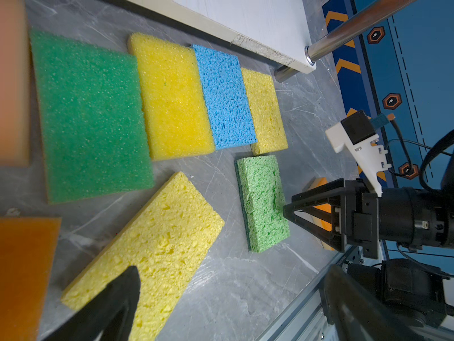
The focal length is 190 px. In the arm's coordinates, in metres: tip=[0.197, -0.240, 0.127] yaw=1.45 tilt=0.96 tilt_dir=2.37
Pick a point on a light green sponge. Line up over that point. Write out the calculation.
Light green sponge: at (260, 185)
Spot straight below the gripper: (157, 253)
Error right in the picture ≈ 0.131 m
Error up in the picture ≈ 0.067 m
Picture right, in the arm's axes = (cos(yaw), sin(yaw)) = (cos(1.45), sin(1.45)) = (0.121, 0.993)
Picture up, in the arm's axes = (-sin(yaw), cos(yaw)) = (-0.993, 0.121)
Move = error right × picture right + error up × picture up = 0.131 × (0.121, 0.993) + 0.067 × (-0.993, 0.121) = (-0.051, 0.138) m
Goal = tip + move = (0.197, -0.240) + (-0.051, 0.138) = (0.146, -0.102) m
Distance to move = √((-0.051)² + 0.138²) = 0.147 m
Lined up before moving (within 0.02 m)? 0.147 ≥ 0.02, so no
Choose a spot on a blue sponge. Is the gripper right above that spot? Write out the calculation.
Blue sponge: at (226, 100)
Spot straight below the gripper: (157, 253)
Error right in the picture ≈ 0.073 m
Error up in the picture ≈ 0.166 m
Picture right, in the arm's axes = (cos(yaw), sin(yaw)) = (cos(1.45), sin(1.45)) = (0.121, 0.993)
Picture up, in the arm's axes = (-sin(yaw), cos(yaw)) = (-0.993, 0.121)
Move = error right × picture right + error up × picture up = 0.073 × (0.121, 0.993) + 0.166 × (-0.993, 0.121) = (-0.156, 0.093) m
Goal = tip + move = (0.197, -0.240) + (-0.156, 0.093) = (0.041, -0.147) m
Distance to move = √((-0.156)² + 0.093²) = 0.182 m
Lined up (within 0.02 m)? 0.182 ≥ 0.02, so no
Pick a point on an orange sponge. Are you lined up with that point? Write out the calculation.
Orange sponge: at (10, 244)
Spot straight below the gripper: (157, 253)
Error right in the picture ≈ -0.087 m
Error up in the picture ≈ 0.014 m
Picture right, in the arm's axes = (cos(yaw), sin(yaw)) = (cos(1.45), sin(1.45)) = (0.121, 0.993)
Picture up, in the arm's axes = (-sin(yaw), cos(yaw)) = (-0.993, 0.121)
Move = error right × picture right + error up × picture up = -0.087 × (0.121, 0.993) + 0.014 × (-0.993, 0.121) = (-0.024, -0.085) m
Goal = tip + move = (0.197, -0.240) + (-0.024, -0.085) = (0.173, -0.325) m
Distance to move = √((-0.024)² + (-0.085)²) = 0.088 m
Lined up (within 0.02 m)? 0.088 ≥ 0.02, so no
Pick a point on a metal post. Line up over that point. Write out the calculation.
Metal post: at (334, 41)
Spot straight below the gripper: (157, 253)
Error right in the picture ≈ 0.206 m
Error up in the picture ≈ 0.268 m
Picture right, in the arm's axes = (cos(yaw), sin(yaw)) = (cos(1.45), sin(1.45)) = (0.121, 0.993)
Picture up, in the arm's axes = (-sin(yaw), cos(yaw)) = (-0.993, 0.121)
Move = error right × picture right + error up × picture up = 0.206 × (0.121, 0.993) + 0.268 × (-0.993, 0.121) = (-0.241, 0.237) m
Goal = tip + move = (0.197, -0.240) + (-0.241, 0.237) = (-0.044, -0.003) m
Distance to move = √((-0.241)² + 0.237²) = 0.338 m
Lined up before moving (within 0.02 m)? 0.338 ≥ 0.02, so no
